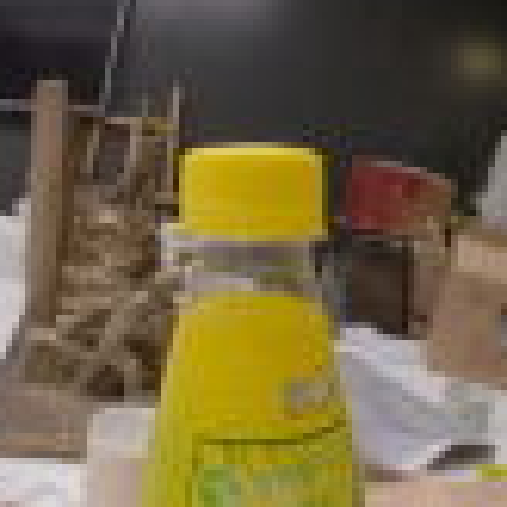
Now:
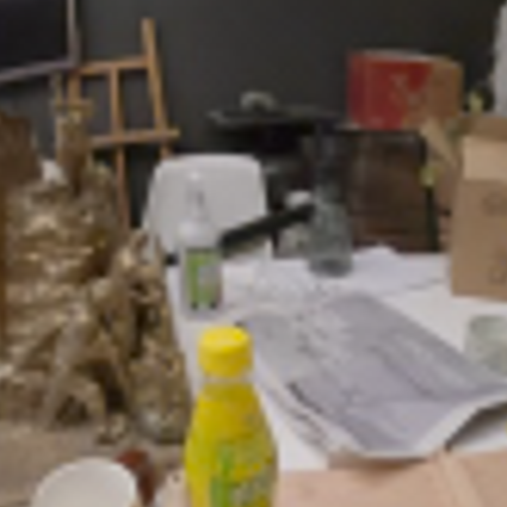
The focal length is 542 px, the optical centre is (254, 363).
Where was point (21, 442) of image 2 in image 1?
[51, 400]
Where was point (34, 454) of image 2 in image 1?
[64, 411]
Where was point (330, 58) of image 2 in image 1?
[335, 159]
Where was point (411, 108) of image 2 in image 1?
[402, 217]
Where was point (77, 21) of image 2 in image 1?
[114, 71]
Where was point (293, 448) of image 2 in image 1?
hidden
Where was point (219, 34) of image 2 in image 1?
[240, 115]
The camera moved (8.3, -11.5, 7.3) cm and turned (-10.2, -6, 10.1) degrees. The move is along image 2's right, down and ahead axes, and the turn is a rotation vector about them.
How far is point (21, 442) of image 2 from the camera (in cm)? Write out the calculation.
In image 1: (51, 400)
Lens distortion: too large to triangulate
Estimated depth ≈ 54.8 cm
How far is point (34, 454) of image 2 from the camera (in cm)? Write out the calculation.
In image 1: (64, 411)
Lens distortion: too large to triangulate
Estimated depth ≈ 52.7 cm
